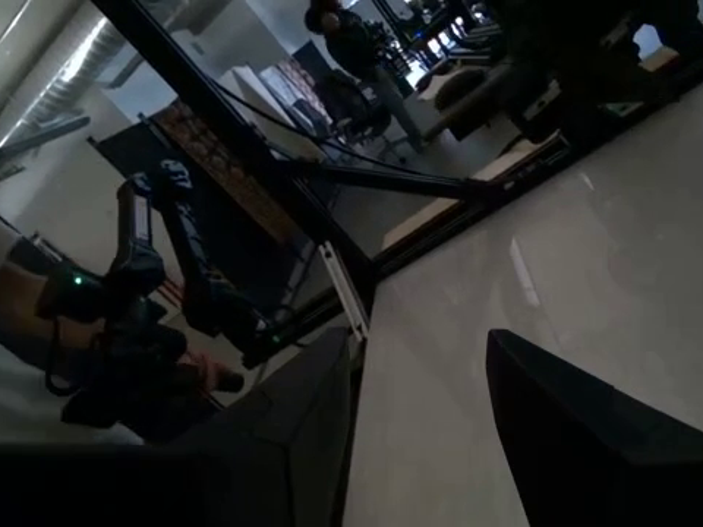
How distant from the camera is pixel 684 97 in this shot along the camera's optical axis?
518mm

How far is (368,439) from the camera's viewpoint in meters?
0.453

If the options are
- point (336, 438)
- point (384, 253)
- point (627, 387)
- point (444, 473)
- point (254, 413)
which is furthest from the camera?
point (384, 253)

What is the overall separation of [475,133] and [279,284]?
2721 millimetres

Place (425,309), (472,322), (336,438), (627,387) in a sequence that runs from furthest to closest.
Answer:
(425,309)
(472,322)
(627,387)
(336,438)

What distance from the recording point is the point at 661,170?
45.0cm

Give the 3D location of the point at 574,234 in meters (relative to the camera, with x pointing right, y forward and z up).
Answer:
(0.227, 0.470, 0.029)

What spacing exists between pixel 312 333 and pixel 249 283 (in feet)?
9.081

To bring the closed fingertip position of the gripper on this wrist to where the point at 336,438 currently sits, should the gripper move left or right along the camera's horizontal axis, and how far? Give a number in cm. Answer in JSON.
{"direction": "left", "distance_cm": 1.9}

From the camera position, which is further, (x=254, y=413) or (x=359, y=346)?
(x=359, y=346)

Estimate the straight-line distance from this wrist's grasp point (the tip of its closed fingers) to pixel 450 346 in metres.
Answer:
0.380

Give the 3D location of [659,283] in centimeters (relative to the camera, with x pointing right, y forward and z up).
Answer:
(23.8, 35.2, -1.5)

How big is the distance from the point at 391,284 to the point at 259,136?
0.267 m

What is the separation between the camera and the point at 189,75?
594 millimetres

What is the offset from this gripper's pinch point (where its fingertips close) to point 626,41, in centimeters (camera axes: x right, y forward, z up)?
(18.7, 23.1, 18.3)

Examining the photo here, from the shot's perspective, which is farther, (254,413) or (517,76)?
(517,76)

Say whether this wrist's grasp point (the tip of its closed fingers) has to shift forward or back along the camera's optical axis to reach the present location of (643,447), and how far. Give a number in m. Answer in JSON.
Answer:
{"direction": "back", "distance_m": 0.052}

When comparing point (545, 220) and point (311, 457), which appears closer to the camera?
point (311, 457)

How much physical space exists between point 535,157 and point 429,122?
0.424m

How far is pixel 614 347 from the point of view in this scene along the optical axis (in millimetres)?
337

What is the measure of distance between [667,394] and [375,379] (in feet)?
0.964

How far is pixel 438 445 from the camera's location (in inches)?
15.13

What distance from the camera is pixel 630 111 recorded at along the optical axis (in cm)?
54.8

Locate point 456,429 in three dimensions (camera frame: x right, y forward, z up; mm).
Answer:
(86, 385, -137)

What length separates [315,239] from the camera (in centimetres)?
68.5

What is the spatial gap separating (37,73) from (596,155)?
486.3 centimetres

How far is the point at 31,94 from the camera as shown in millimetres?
4167
